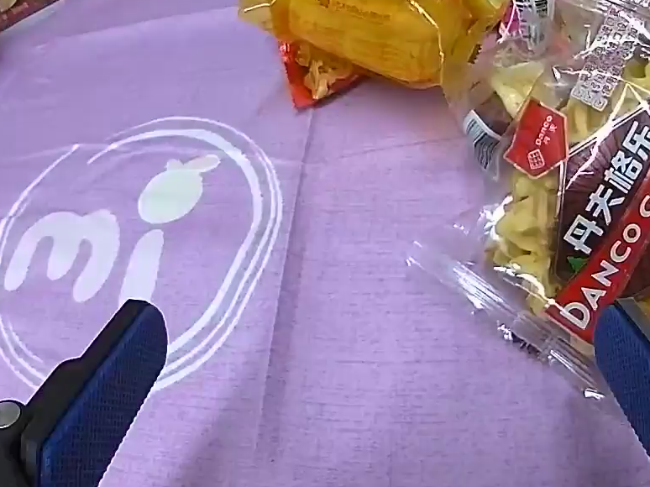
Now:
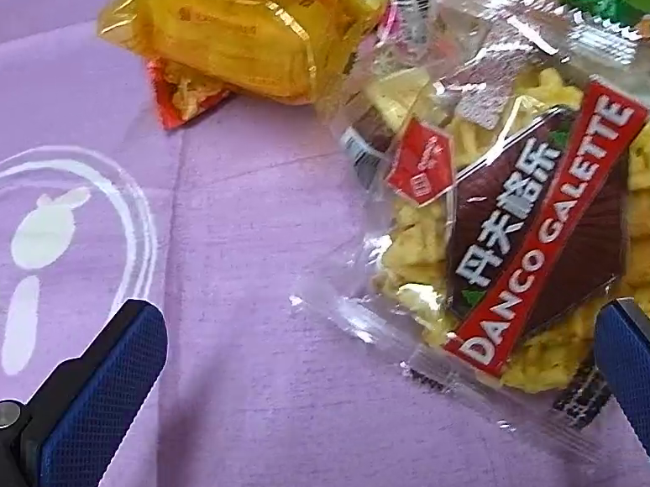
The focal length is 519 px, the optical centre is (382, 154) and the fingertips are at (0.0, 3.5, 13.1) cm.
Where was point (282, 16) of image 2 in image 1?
[415, 5]
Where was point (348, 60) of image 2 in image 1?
[473, 52]
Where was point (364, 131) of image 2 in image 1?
[485, 115]
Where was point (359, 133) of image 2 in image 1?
[481, 116]
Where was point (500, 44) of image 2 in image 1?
[611, 37]
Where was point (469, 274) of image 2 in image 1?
[575, 241]
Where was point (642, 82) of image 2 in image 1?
out of view
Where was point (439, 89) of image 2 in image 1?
[555, 75]
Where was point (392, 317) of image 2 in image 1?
[500, 284]
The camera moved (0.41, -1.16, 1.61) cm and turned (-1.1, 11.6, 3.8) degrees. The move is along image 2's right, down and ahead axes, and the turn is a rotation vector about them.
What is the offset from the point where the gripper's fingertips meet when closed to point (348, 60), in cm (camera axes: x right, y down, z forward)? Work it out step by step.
Same point in image 1: (473, 52)
Lens distortion: too large to triangulate
Estimated depth ≈ 19.3 cm
Right of the camera = (x - centre x) * depth / focal length = (348 - 382) * 19.3 / 519 = -1.3 cm
Down from the camera = (y - centre y) * depth / focal length = (60 - 154) * 19.3 / 519 = -3.5 cm
From the fingertips = (right, down, depth) - fingertips = (-1.3, -3.5, 19.3) - (0.0, 3.5, 13.1) = (-1.3, -7.0, 6.2) cm
Would the fingertips close on that exact spot? no
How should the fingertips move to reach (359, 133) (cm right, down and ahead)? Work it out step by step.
Same point in image 1: (481, 116)
Lens distortion: small
With the camera's turn undone = (481, 116) rotated by (1.1, -11.6, -3.8) degrees = (372, 104)
Parallax in y = 104 - 133 = -29 px
Pixels from centre = 104 - 154 = -50 px
Depth = (focal length * move down - pixels from centre * move ahead) / parallax = (519 * (-1.16) - (-50) * 1.61) / (-29) = (-602.04 - (-80.5)) / (-29) = -521.54 / (-29) = 18.0 cm
Right of the camera = (x - centre x) * depth / focal length = (359 - 382) * 18.0 / 519 = -0.8 cm
Down from the camera = (y - centre y) * depth / focal length = (133 - 154) * 18.0 / 519 = -0.7 cm
From the fingertips = (right, down, depth) - fingertips = (-0.8, -0.7, 18.0) - (0.0, 3.5, 13.1) = (-0.8, -4.2, 4.9) cm
Would the fingertips close on that exact spot? no
